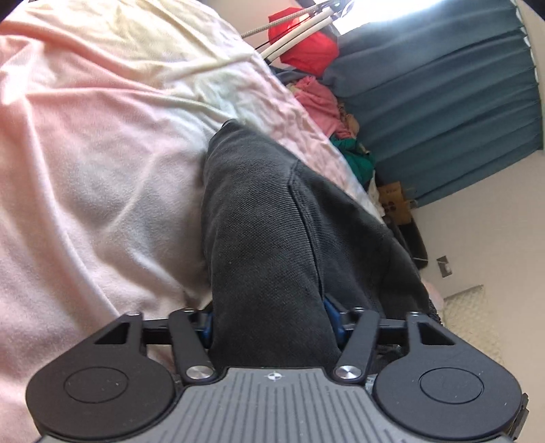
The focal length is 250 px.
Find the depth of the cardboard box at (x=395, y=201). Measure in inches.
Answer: Roughly 64.4 in.
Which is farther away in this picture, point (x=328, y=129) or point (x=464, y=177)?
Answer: Point (x=464, y=177).
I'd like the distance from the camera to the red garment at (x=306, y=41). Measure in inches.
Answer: Roughly 35.9 in.
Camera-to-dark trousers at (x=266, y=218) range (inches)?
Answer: Roughly 4.9 in.
